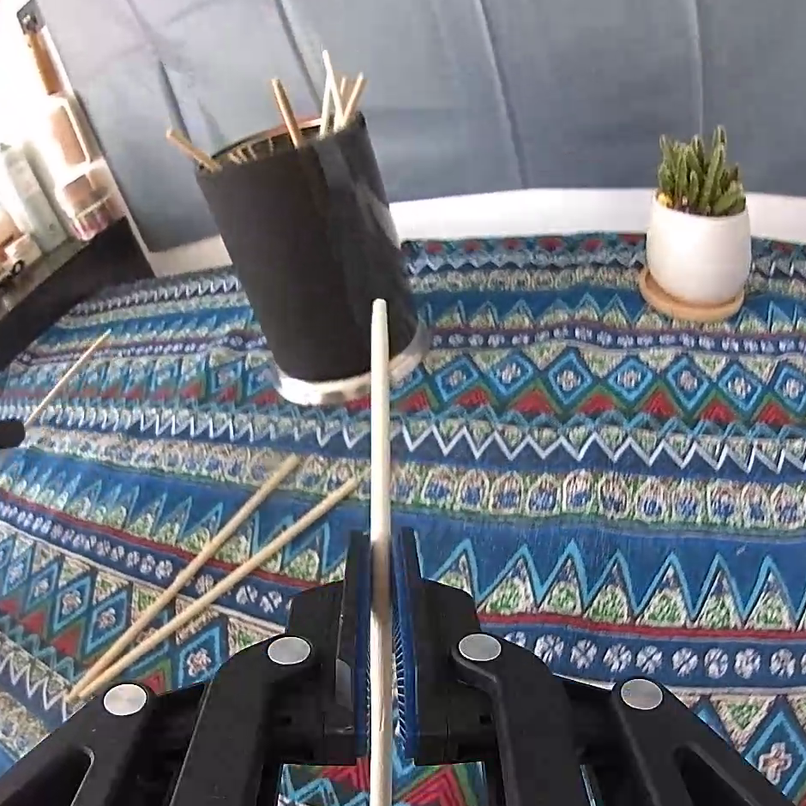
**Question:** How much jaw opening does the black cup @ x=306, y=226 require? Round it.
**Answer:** About 10 cm across.

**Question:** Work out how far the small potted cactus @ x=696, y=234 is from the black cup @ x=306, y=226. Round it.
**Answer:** 24 cm

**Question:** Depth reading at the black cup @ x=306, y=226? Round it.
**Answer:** Roughly 27 cm from the viewpoint.

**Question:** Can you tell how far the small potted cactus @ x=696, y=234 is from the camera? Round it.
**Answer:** Looks like 27 cm.

